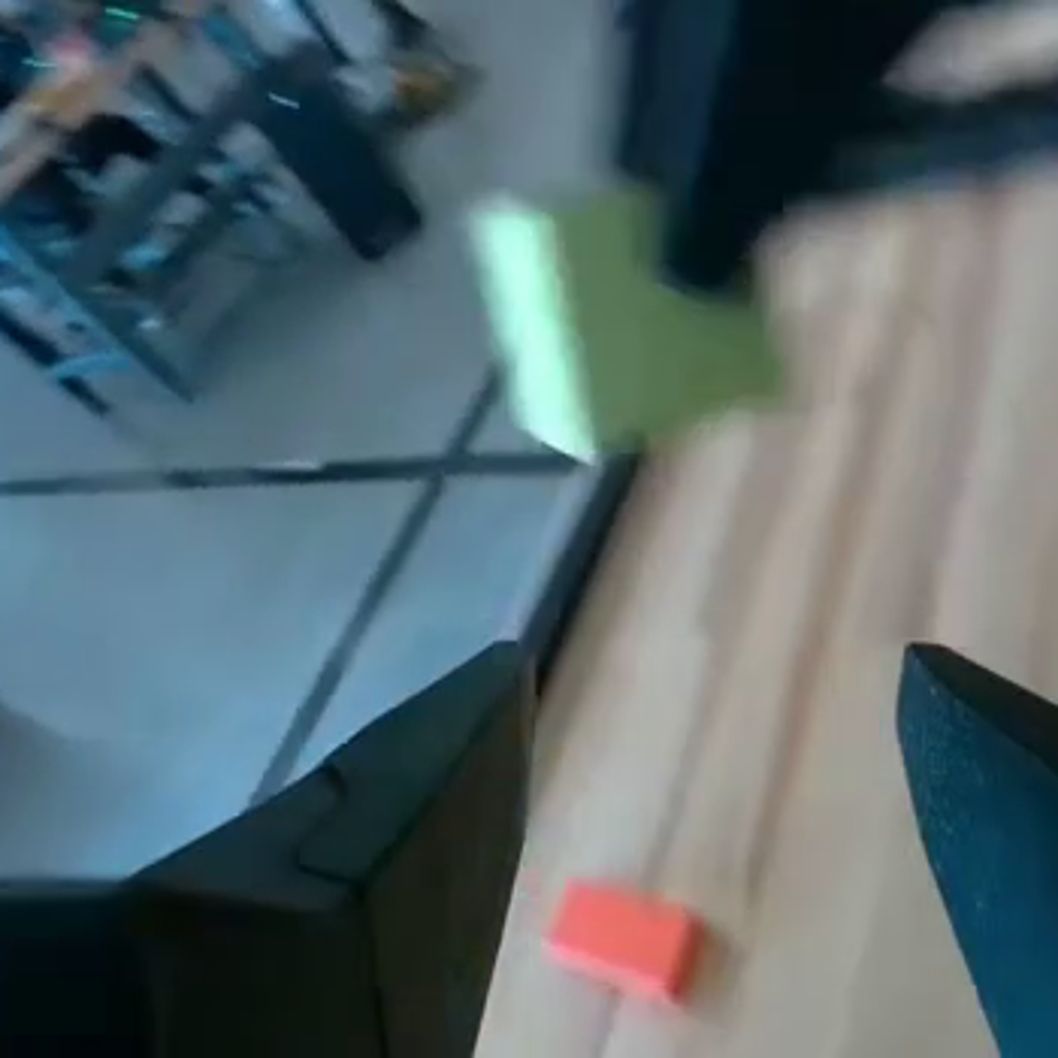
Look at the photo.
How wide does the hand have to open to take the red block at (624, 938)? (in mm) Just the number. 35
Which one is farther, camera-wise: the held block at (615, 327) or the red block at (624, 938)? red block
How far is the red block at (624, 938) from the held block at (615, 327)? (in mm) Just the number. 310
